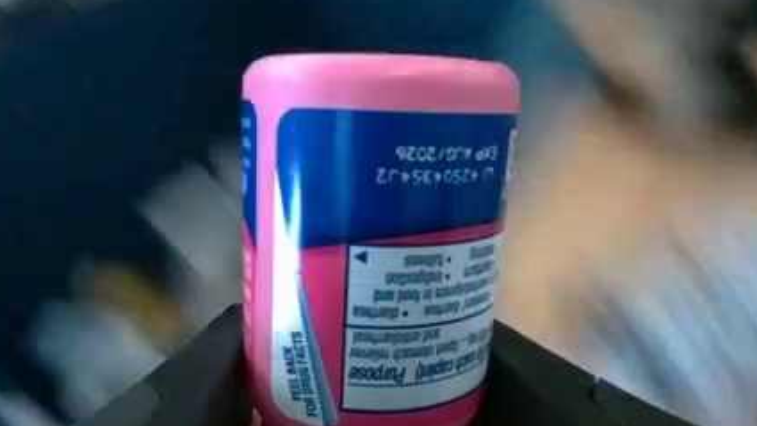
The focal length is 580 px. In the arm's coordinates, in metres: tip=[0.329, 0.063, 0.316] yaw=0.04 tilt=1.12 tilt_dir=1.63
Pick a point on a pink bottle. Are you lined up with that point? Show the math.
Pink bottle: at (382, 262)
Spot straight below the gripper: (352, 331)
Error right in the picture: about 0.001 m
Error up in the picture: about -0.018 m (as if seen from straight overhead; perspective puts the point's pixel above the landing spot)
Picture right, in the arm's axes = (cos(yaw), sin(yaw)) = (cos(0.04), sin(0.04)) = (0.999, 0.040)
Picture up, in the arm's axes = (-sin(yaw), cos(yaw)) = (-0.040, 0.999)
Move = error right * picture right + error up * picture up = 0.001 * (0.999, 0.040) + (-0.018) * (-0.040, 0.999) = (0.002, -0.018) m
New position = tip + move = (0.329, 0.063) + (0.002, -0.018) = (0.331, 0.045) m
Length of the move = sqrt(0.002^2 + (-0.018)^2) = 0.018 m
Lined up (within 0.02 m)? 0.018 < 0.02, so yes
